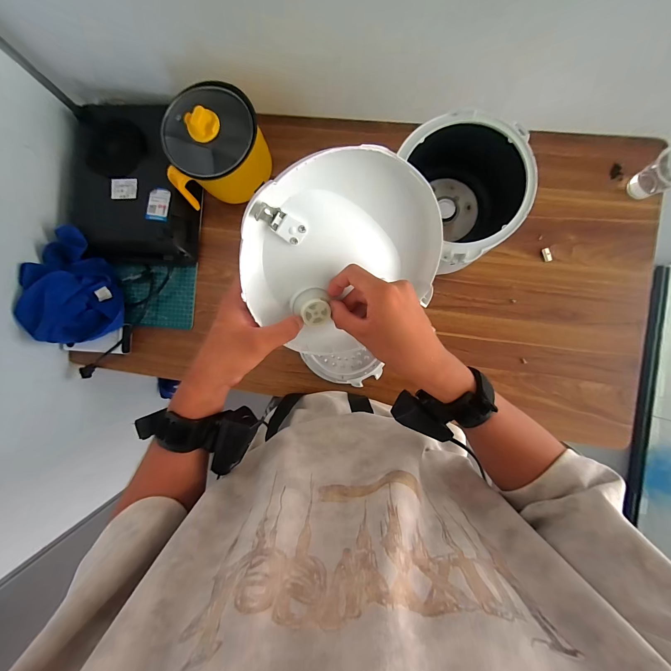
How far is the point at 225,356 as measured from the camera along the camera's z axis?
27.8 cm

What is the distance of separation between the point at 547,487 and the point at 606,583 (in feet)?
0.26

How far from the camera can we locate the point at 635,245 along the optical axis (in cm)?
58.6

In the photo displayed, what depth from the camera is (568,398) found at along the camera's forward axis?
581 mm

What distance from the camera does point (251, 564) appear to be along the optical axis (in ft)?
0.68

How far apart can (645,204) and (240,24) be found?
85.6 centimetres

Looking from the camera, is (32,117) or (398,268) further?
(32,117)

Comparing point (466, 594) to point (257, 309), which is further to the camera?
point (257, 309)

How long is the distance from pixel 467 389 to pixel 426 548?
13.4 cm

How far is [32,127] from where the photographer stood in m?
0.60

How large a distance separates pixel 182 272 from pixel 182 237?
76 millimetres

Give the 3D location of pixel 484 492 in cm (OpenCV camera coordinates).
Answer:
(16.2, 17.1, 32.4)

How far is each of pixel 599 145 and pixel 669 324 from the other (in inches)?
44.03

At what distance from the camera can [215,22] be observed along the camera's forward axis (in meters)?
0.54

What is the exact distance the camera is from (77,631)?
7.99 inches

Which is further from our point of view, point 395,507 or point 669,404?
point 669,404

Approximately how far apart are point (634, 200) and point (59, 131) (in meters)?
1.21

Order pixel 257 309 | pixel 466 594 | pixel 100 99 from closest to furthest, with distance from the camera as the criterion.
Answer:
pixel 466 594 → pixel 257 309 → pixel 100 99

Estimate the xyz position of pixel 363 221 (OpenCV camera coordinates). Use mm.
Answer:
(29, -118, 308)

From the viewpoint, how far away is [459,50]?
0.57m

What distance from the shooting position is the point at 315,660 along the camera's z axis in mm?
165

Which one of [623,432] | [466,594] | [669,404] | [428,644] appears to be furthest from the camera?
[669,404]

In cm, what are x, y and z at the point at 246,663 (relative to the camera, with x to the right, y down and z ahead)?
(-4.8, 17.6, 16.0)
